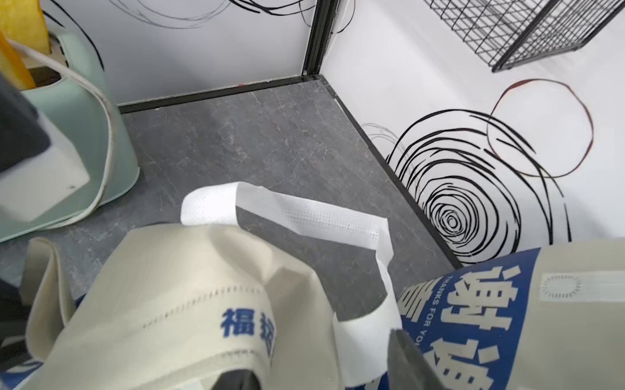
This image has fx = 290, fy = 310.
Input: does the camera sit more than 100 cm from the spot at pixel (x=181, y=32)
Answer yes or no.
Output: no
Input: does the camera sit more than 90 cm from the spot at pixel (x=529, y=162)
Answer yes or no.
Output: no
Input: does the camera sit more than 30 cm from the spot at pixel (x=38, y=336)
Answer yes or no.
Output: no
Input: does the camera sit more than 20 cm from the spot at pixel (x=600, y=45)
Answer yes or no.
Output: yes
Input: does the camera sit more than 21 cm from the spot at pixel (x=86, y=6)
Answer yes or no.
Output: yes
